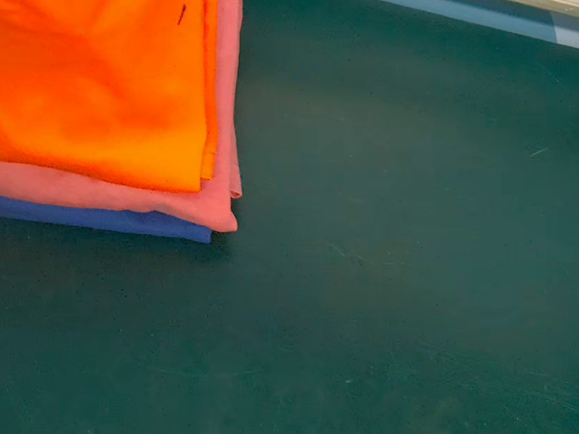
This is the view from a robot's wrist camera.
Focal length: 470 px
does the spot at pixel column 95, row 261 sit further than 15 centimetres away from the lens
yes

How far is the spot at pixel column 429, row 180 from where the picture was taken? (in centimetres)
37.7 centimetres from the camera.

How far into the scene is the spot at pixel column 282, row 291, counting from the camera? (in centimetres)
Somewhere near 31.8 centimetres.

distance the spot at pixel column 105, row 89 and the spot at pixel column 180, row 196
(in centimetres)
6.8 centimetres or so.

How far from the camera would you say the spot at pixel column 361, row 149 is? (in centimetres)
The spot at pixel column 361, row 149 sits about 38.0 centimetres away.

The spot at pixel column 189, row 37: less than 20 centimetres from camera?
no

